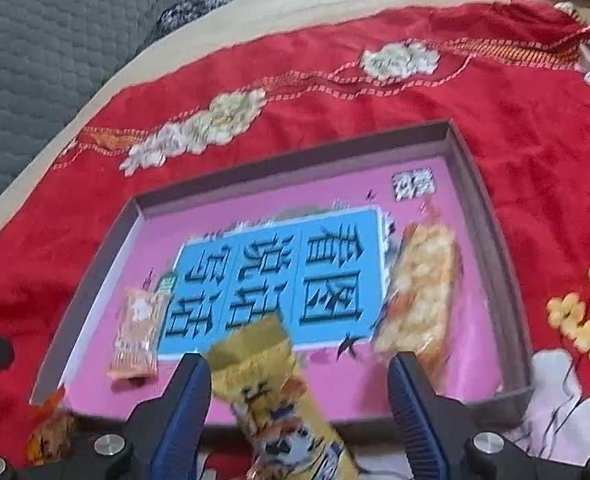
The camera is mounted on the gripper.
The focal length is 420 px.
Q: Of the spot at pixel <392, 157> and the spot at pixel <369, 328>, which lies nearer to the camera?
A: Pretty sure it's the spot at pixel <369, 328>.
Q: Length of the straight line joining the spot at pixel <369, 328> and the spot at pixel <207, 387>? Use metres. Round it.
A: I get 0.14 metres.
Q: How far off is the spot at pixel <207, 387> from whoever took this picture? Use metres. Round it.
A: Approximately 0.11 metres.
